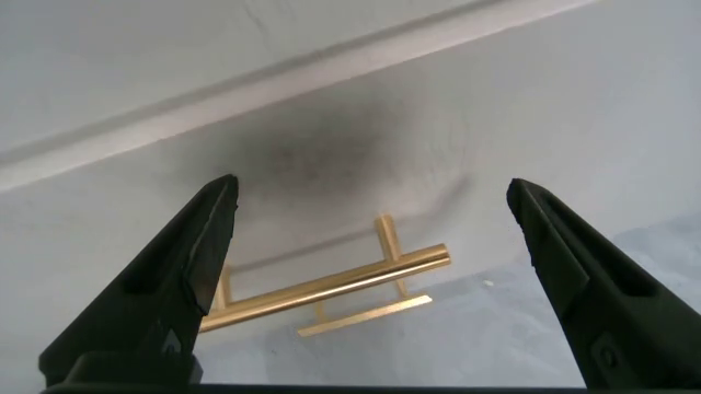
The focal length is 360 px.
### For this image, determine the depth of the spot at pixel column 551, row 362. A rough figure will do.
about 55 centimetres

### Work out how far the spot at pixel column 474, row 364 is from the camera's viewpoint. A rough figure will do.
about 56 centimetres

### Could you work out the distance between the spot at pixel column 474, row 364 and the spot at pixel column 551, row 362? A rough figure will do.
about 11 centimetres

